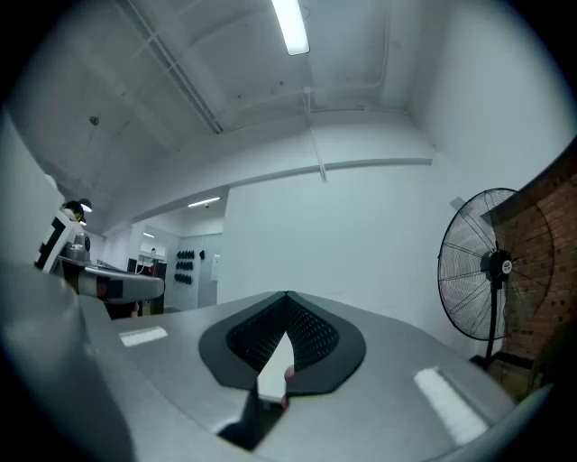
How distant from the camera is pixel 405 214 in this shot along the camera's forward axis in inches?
36.16

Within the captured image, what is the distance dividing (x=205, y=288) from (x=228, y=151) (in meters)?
2.99

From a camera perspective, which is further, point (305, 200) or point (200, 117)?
point (200, 117)

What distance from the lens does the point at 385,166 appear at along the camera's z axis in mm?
1103

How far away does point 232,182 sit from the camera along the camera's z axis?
4.537 feet

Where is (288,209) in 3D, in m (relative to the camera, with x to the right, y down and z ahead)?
(-0.012, -0.148, 1.164)

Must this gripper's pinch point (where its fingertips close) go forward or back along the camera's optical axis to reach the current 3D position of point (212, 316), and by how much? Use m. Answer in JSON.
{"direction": "back", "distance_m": 0.039}

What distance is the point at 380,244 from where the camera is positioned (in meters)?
0.90

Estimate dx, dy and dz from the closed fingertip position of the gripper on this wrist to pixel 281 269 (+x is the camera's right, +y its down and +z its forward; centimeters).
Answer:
(-5.2, 26.9, 89.8)

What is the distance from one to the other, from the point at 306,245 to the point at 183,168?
2.37m

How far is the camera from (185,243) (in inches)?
132.89

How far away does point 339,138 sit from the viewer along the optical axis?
4.141ft

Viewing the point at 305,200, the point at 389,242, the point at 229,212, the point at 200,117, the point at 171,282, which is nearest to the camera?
the point at 389,242

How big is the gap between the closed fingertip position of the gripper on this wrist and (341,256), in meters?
0.93

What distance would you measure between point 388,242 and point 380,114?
68.28 inches

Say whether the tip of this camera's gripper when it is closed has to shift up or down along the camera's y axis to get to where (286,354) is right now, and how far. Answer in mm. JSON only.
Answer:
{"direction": "down", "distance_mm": 614}

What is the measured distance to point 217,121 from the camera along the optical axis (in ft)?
5.56

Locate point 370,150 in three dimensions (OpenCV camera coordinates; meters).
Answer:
(0.800, -0.762, 1.133)

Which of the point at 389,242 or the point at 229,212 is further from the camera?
the point at 229,212

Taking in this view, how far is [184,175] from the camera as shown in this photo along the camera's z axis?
174.6cm

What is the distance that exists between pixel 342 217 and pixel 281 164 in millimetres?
782

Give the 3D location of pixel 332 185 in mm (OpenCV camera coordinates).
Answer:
(379, -369, 1152)

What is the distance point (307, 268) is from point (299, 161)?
3.223 ft

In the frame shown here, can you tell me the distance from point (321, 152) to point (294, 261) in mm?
1069

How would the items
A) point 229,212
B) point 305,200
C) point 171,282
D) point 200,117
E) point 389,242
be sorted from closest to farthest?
point 389,242
point 305,200
point 229,212
point 200,117
point 171,282

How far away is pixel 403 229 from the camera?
2.907 ft

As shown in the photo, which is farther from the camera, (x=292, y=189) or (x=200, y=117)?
(x=200, y=117)
